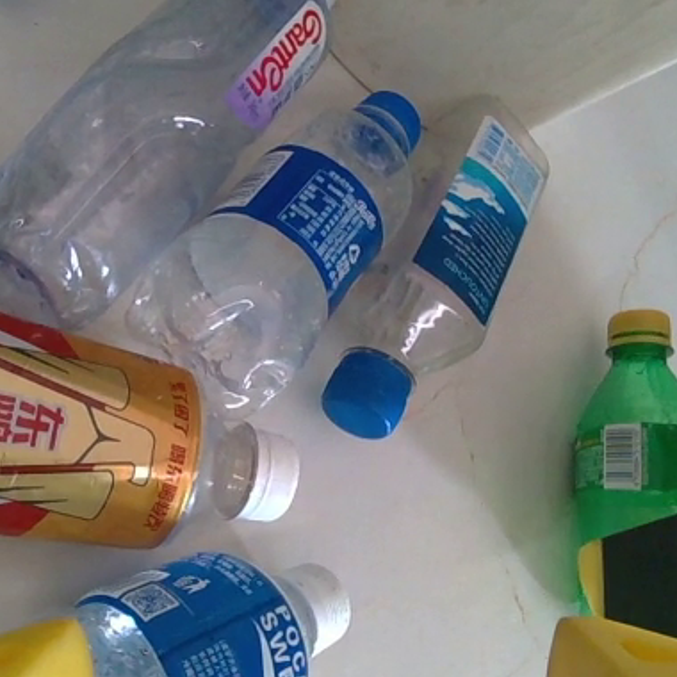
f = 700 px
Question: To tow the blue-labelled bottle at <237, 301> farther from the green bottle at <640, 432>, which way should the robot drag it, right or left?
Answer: left

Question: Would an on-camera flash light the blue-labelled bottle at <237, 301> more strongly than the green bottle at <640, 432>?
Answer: yes

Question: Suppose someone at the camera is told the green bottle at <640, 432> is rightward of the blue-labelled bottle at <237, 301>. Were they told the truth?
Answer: yes

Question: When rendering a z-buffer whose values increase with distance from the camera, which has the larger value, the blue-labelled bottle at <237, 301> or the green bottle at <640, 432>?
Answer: the green bottle

